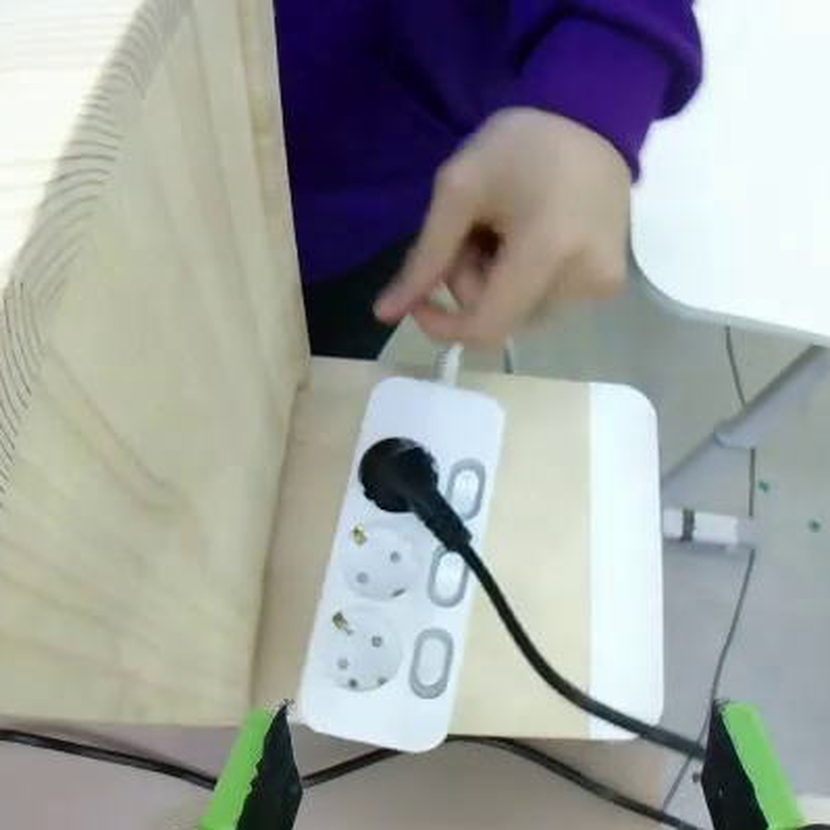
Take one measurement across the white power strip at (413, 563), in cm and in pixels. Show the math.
Real span: about 6.2 cm
Edges: (334, 546), (470, 576)
Span in pixels = sqrt((470 - 334)^2 + (576 - 546)^2) = 139 px
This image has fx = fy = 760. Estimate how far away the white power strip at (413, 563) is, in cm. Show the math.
Depth = focal length * real span / span in pixels = 760 * 6.2 / 139 = 33.9 cm
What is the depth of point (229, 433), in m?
0.26
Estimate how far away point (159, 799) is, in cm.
37.6
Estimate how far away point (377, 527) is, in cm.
33.3
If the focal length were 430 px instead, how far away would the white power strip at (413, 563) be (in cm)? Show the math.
Depth = focal length * real span / span in pixels = 430 * 6.2 / 139 = 19.2 cm
